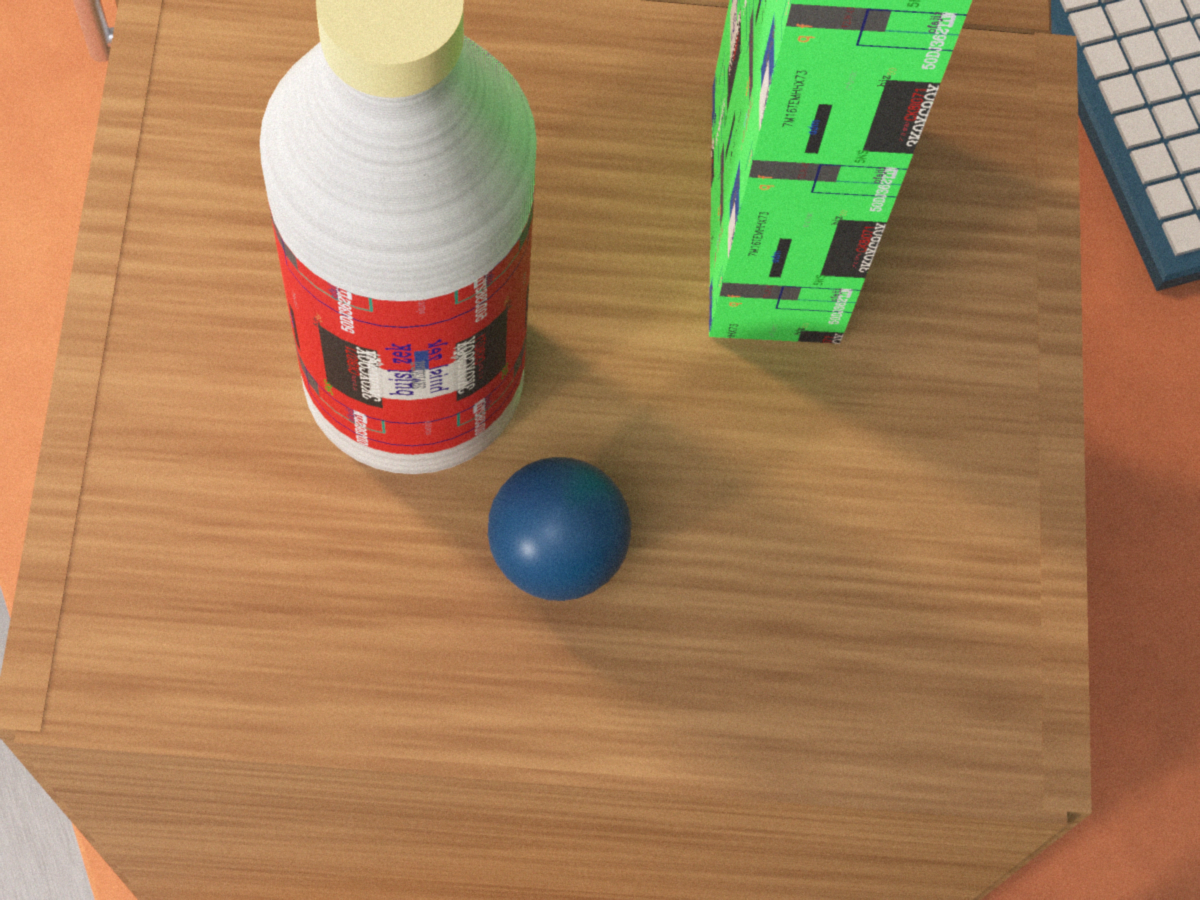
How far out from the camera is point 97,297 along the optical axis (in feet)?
2.01

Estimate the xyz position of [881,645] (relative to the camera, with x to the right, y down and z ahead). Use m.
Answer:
(0.077, 0.054, 0.589)

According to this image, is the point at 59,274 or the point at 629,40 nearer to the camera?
the point at 629,40

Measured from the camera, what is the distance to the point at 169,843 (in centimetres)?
68.3

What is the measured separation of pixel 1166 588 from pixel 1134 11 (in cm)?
28.0

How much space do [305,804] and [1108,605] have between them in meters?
0.43

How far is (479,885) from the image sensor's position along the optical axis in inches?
28.21

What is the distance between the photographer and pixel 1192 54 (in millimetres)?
1001

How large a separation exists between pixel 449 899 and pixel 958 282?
0.932ft

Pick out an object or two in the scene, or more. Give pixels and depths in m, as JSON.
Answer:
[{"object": "bottle", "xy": [403, 231], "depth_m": 0.472}]

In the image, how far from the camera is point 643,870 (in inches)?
26.49

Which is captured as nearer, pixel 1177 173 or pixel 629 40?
pixel 629 40

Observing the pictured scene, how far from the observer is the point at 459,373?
0.54 metres

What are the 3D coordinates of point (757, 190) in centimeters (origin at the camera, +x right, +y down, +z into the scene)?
(4.0, -6.5, 53.7)

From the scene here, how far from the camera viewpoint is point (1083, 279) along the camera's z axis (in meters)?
0.97

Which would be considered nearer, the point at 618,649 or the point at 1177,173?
the point at 618,649

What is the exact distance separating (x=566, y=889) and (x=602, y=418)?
187 mm

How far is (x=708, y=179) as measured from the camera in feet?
2.10
